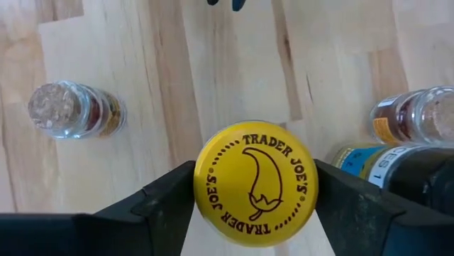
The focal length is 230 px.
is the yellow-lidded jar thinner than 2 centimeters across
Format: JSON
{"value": false}
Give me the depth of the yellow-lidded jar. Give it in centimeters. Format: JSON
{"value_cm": 8.4}
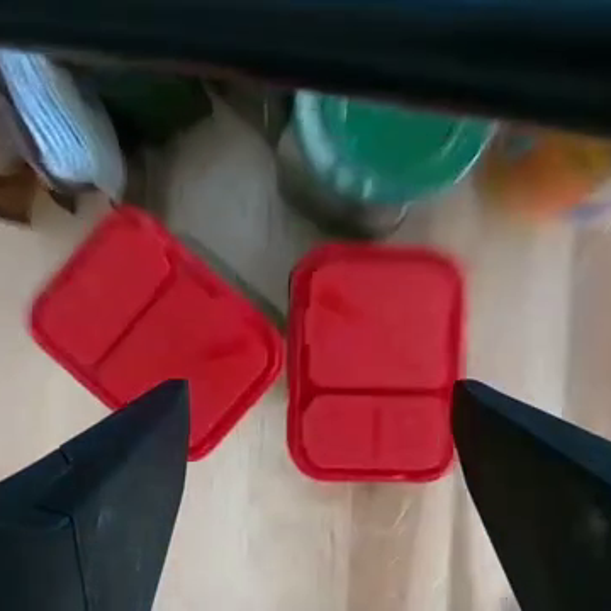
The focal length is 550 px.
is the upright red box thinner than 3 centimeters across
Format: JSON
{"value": false}
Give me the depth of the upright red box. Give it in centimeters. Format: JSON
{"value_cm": 15.2}
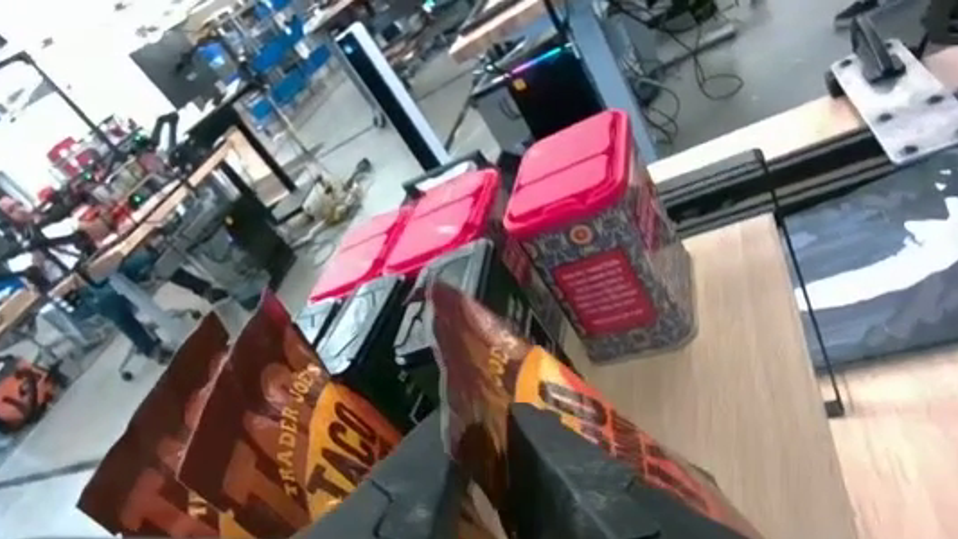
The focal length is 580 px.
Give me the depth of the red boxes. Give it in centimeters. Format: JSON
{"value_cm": 20.5}
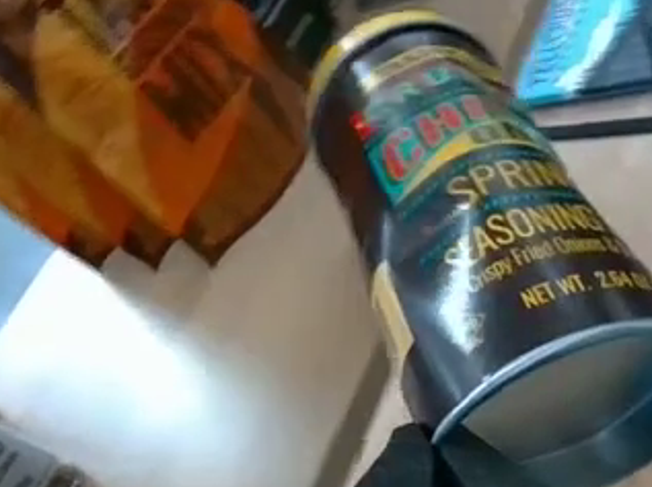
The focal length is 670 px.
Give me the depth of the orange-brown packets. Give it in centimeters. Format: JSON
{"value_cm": 18.7}
